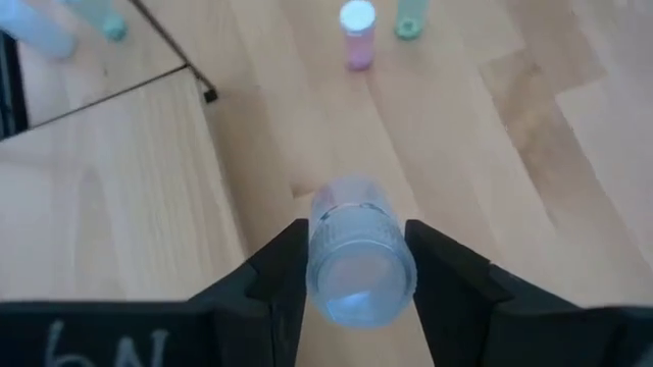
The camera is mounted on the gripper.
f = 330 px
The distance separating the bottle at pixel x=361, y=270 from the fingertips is 25 mm.
